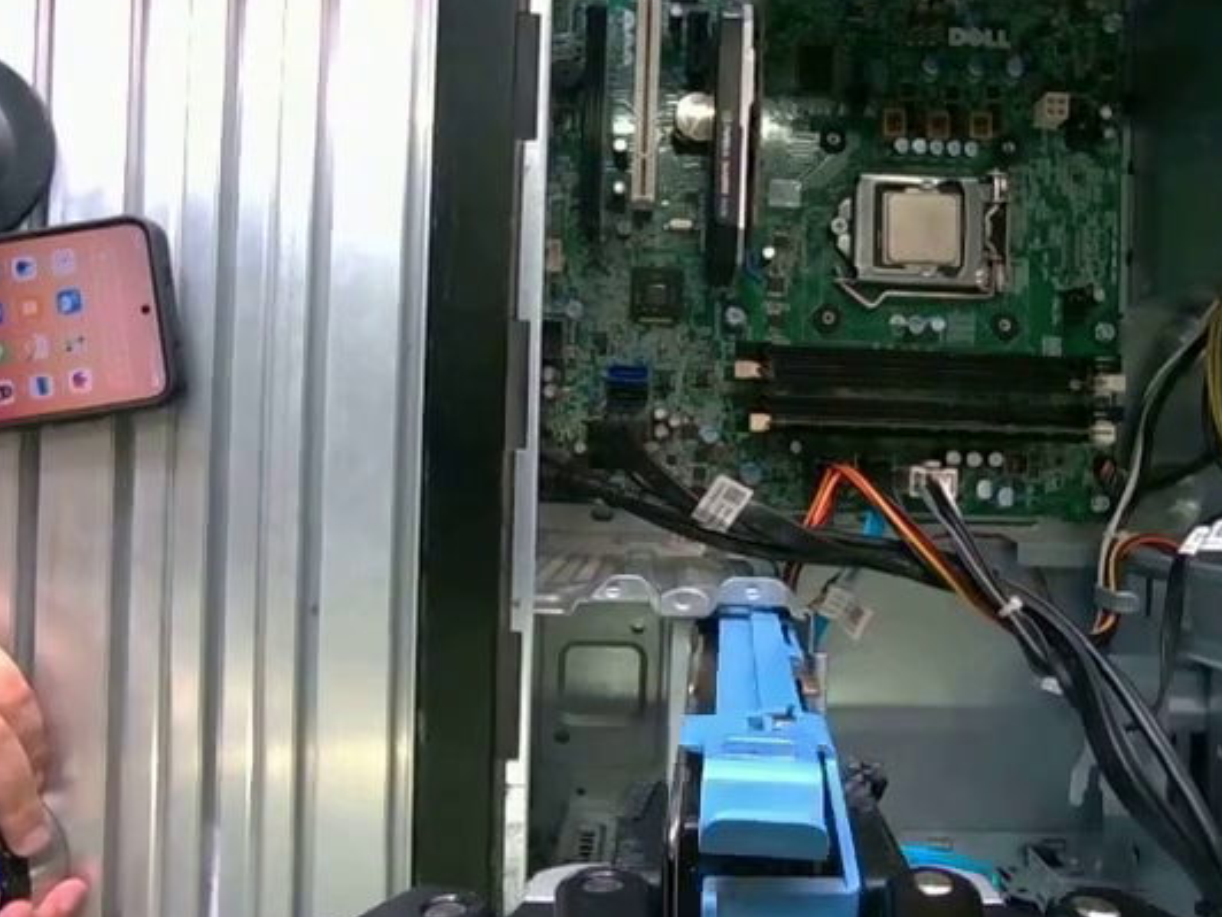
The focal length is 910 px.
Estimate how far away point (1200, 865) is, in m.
0.27
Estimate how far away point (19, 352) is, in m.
0.37
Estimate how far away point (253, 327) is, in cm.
38.3
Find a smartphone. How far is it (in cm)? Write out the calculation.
Location: (67, 306)
Endpoints: (52, 229), (75, 416)
Apparent span = sqrt((75 - 52)^2 + (416 - 229)^2) = 188 px
Actual span: about 7.7 cm
Distance from the camera = focal length * actual span / apparent span = 910 * 7.7 / 188 = 37.3 cm
